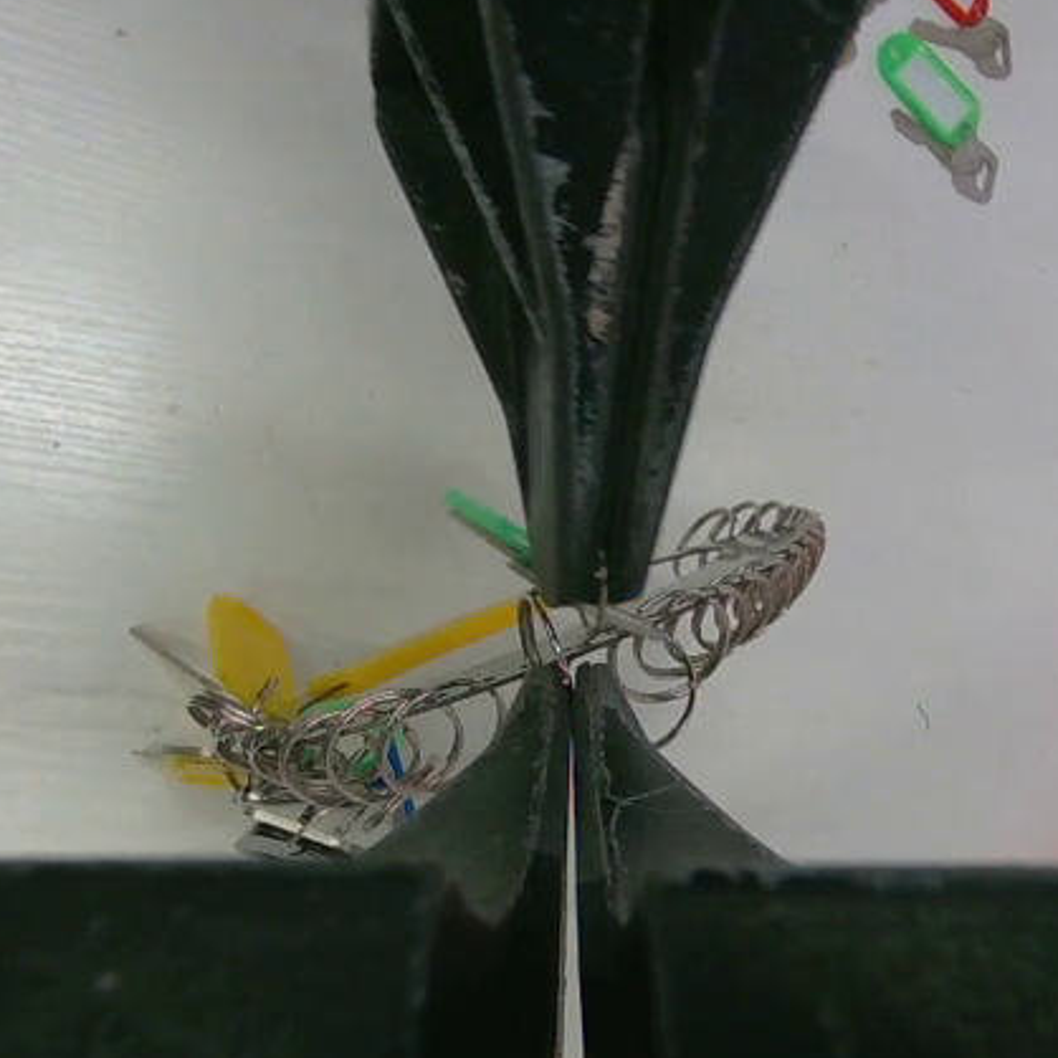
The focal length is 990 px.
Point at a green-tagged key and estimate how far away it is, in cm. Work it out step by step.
Location: (922, 79)
Opposite edges: (886, 39), (971, 136)
Size in pixels = sqrt((971 - 886)**2 + (136 - 39)**2) = 129 px
Physical size ~ 4.9 cm
Distance from the camera = focal length * physical size / size in pixels = 990 * 4.9 / 129 = 37.6 cm
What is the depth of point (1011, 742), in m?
0.352
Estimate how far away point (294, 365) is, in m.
0.259
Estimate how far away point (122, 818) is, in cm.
22.9
